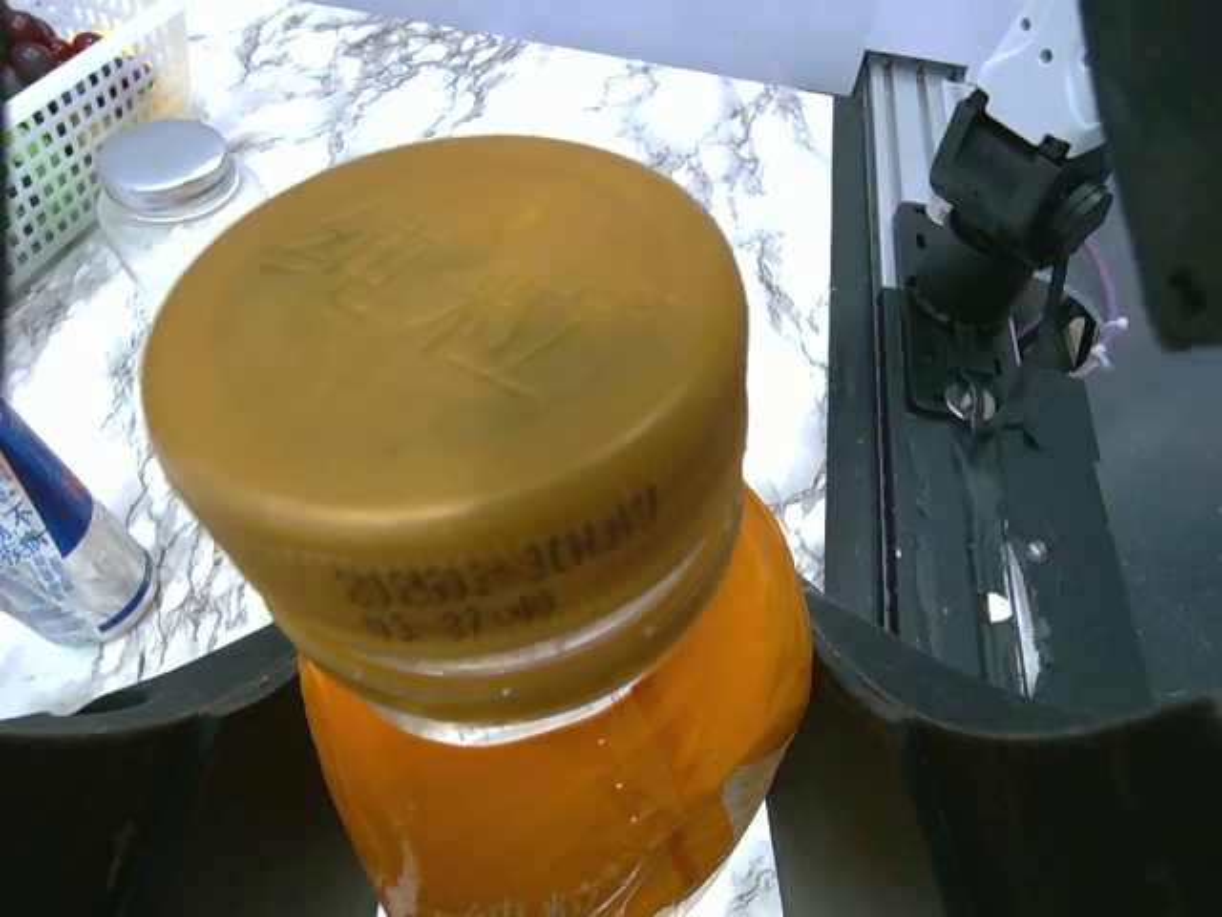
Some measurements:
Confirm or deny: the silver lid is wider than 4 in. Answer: No
